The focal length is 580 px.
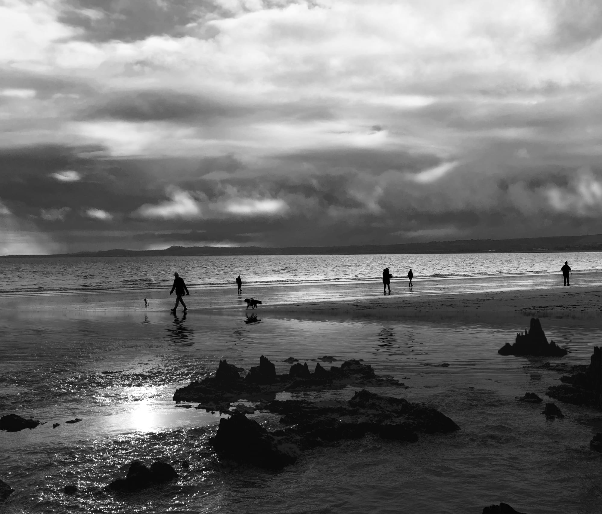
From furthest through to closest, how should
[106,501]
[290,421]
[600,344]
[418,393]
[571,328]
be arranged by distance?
1. [571,328]
2. [600,344]
3. [418,393]
4. [290,421]
5. [106,501]

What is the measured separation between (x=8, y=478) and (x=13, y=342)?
46.6ft

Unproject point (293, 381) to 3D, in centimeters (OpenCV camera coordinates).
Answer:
(-15, 262, 1212)

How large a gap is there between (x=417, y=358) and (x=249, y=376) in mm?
5260

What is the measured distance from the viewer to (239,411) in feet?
30.8

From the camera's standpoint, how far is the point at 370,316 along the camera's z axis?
27.4 meters

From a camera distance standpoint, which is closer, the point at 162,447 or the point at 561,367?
the point at 162,447

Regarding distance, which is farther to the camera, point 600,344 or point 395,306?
point 395,306

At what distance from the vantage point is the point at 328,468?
746cm

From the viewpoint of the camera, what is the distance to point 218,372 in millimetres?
11922

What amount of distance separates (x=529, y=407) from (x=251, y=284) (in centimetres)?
6428

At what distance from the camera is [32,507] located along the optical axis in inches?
250

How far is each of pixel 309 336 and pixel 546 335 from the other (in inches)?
316

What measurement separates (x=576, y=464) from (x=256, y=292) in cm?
4637

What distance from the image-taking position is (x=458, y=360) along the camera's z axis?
14766 mm

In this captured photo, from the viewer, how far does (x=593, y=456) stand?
7547 mm

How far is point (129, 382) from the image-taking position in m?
12.5

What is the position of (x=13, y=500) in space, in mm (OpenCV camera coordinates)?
(-3235, 2742, 6504)

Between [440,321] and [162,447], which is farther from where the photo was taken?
[440,321]

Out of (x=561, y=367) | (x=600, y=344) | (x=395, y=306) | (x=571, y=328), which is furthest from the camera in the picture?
(x=395, y=306)

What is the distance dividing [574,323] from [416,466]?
17.9m

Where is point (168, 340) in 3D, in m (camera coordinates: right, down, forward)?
(-4.57, 2.88, 19.84)

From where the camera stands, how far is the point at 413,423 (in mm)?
8766
